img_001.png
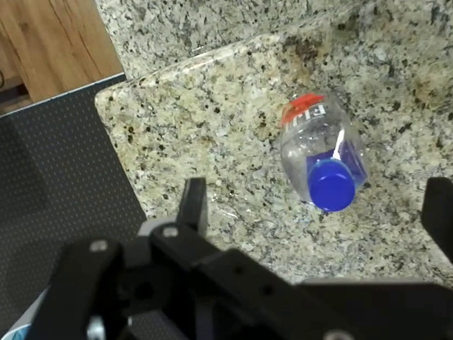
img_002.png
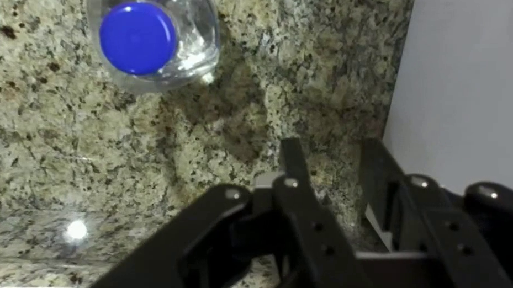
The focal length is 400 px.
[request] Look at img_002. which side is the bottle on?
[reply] Left.
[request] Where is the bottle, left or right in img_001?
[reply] Right.
